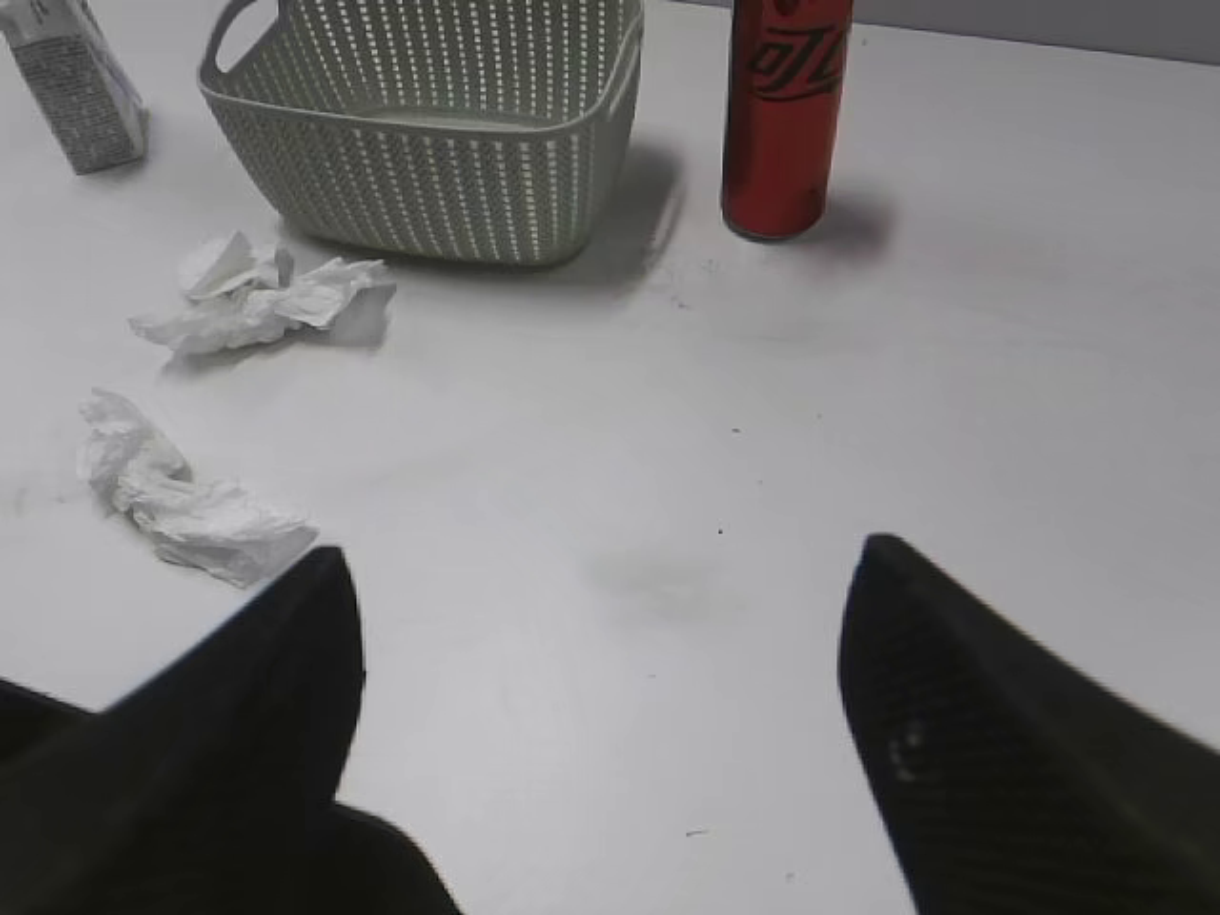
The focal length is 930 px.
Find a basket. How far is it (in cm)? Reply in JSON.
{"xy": [433, 128], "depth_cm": 38.9}
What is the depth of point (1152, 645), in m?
0.328
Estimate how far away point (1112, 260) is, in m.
0.455
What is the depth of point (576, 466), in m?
0.399
